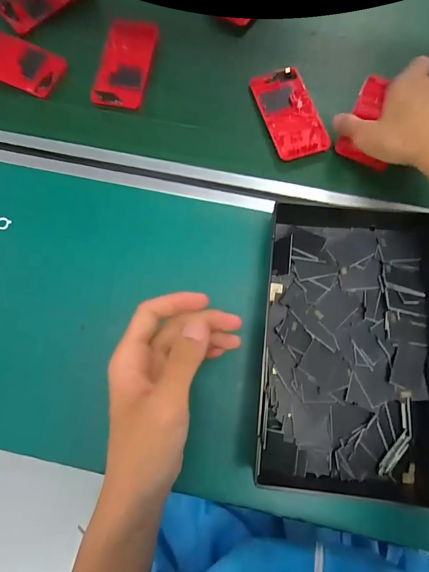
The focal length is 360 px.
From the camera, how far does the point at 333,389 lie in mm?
323

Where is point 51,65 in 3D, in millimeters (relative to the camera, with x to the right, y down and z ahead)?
(-204, -278, 451)

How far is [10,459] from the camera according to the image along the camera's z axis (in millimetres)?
1412

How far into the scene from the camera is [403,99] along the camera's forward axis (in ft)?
1.089

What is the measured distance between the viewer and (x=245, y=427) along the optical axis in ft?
1.159

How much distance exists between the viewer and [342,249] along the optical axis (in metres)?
0.369

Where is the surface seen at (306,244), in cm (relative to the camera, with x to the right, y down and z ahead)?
(9.4, -4.3, 36.9)

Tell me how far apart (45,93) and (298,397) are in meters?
0.462

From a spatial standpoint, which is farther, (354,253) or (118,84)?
(118,84)

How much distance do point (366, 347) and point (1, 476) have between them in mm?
1577

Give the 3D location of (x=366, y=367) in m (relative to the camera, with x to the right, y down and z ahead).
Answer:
(0.139, 0.075, 0.329)

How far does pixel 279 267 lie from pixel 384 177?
0.168 meters

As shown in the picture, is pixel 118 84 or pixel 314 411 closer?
pixel 314 411

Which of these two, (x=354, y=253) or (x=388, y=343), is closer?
(x=388, y=343)

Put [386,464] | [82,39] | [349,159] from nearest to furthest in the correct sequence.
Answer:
[386,464]
[349,159]
[82,39]

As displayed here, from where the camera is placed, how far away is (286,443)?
316mm

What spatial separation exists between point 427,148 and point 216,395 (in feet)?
0.965

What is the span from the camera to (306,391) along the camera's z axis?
321 millimetres

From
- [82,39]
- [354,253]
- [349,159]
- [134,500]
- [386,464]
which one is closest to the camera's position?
[134,500]

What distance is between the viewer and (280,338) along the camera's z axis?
33.2cm

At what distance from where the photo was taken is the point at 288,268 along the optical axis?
1.168ft

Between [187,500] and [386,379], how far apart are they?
0.245m

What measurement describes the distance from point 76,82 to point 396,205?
1.628 feet
